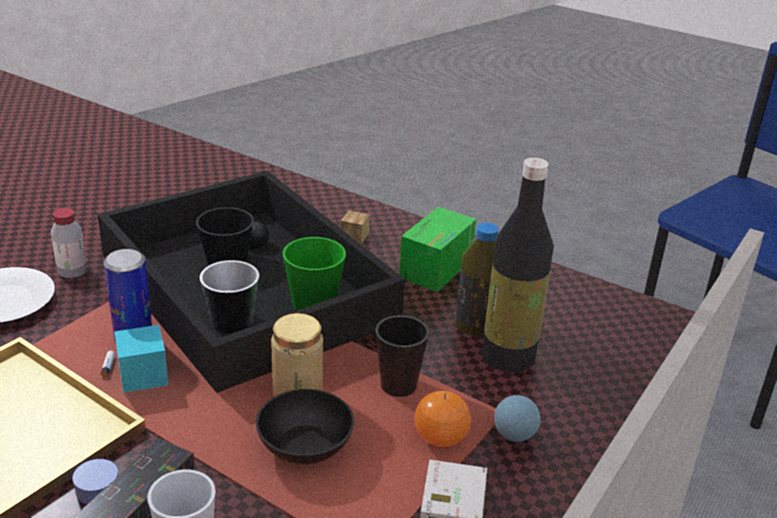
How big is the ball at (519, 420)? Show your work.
Actual span: about 5.4 cm
Edge pixels: (501, 402), (533, 434)
Span in pixels = sqrt((533 - 501)^2 + (434 - 402)^2) = 45 px
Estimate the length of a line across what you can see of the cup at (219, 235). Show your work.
Actual span: about 7.8 cm
Edge pixels: (199, 238), (251, 233)
Span in pixels = sqrt((251 - 199)^2 + (238 - 233)^2) = 52 px
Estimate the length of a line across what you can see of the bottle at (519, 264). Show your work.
Actual span: about 7.4 cm
Edge pixels: (492, 261), (549, 268)
Span in pixels = sqrt((549 - 492)^2 + (268 - 261)^2) = 57 px
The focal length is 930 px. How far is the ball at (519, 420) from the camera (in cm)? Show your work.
Depth = focal length * actual span / span in pixels = 930 * 5.4 / 45 = 111.6 cm
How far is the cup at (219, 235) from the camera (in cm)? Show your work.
Depth = focal length * actual span / span in pixels = 930 * 7.8 / 52 = 139.5 cm
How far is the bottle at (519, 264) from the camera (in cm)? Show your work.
Depth = focal length * actual span / span in pixels = 930 * 7.4 / 57 = 120.7 cm
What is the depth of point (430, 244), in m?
1.409
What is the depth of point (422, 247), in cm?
141.4
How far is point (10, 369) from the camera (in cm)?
123.0
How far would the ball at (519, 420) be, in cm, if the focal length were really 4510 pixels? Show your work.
Depth = focal length * actual span / span in pixels = 4510 * 5.4 / 45 = 541.2 cm
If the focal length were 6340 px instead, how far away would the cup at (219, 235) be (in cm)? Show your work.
Depth = focal length * actual span / span in pixels = 6340 * 7.8 / 52 = 951.0 cm
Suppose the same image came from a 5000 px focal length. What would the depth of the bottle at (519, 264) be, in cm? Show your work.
Depth = focal length * actual span / span in pixels = 5000 * 7.4 / 57 = 649.1 cm
